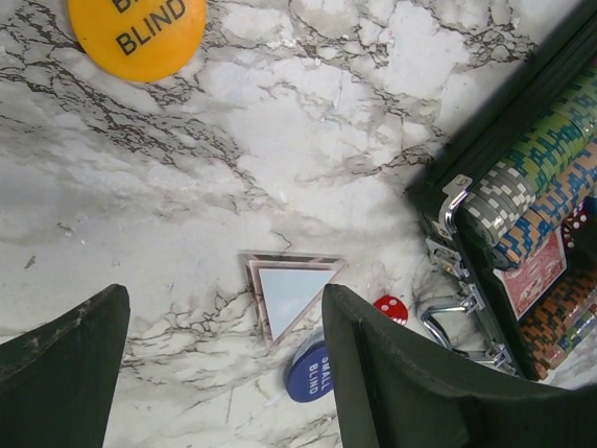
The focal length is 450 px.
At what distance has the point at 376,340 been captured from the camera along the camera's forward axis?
0.10 m

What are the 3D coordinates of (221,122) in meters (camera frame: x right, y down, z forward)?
(-0.033, -0.043, 0.193)

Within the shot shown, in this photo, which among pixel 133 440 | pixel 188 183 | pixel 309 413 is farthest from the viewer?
pixel 309 413

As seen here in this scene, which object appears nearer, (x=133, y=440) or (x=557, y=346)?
(x=133, y=440)

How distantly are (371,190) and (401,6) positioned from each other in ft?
0.31

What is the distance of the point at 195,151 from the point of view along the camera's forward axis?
0.19 m

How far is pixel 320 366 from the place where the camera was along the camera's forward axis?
0.29 metres

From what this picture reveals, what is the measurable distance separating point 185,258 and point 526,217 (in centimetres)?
21.0

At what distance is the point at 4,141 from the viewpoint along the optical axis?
5.85 inches

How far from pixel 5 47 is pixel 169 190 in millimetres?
80

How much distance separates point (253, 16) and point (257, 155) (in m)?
0.06

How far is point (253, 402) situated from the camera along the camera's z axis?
287 mm

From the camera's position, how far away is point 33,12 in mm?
139

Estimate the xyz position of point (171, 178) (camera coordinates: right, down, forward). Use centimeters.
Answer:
(-5.5, -2.0, 19.0)

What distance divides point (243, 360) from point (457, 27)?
0.22 m

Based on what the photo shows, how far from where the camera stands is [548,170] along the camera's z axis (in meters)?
0.27

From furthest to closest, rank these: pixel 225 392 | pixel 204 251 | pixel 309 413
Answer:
pixel 309 413 > pixel 225 392 > pixel 204 251

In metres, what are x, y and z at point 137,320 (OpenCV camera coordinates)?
(-0.078, 0.047, 0.211)

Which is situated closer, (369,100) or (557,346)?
(369,100)

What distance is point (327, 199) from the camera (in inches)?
9.75

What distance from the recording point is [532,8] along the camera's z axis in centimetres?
27.4

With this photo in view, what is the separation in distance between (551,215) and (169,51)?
0.811 ft
